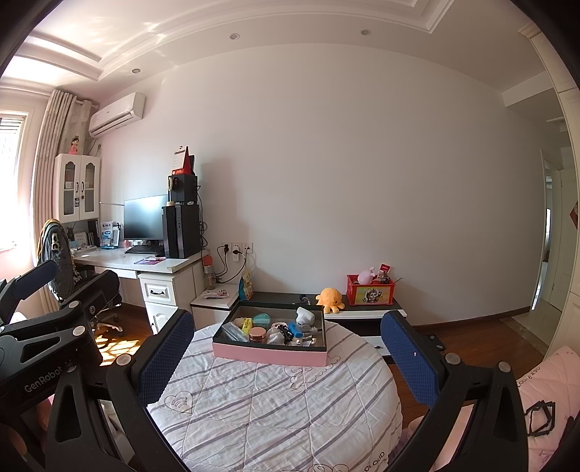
which farther the teal tin at x=262, y=320 vs the spot at x=159, y=198 = spot at x=159, y=198
Euclidean distance the pink box at x=270, y=354 to the blue clip at x=294, y=329 (feet) = 0.3
the blue clip at x=294, y=329 depth from viewpoint (feet) = 1.8
the pink box at x=270, y=354 observed depth (feet) = 1.6
camera range to the spot at x=214, y=278 (feet) = 5.5
the striped bed at x=283, y=407 camera depth (feet) = 1.2
spatial distance the teal tin at x=262, y=320 to the striped bed at x=283, y=407 (feet) = 1.0
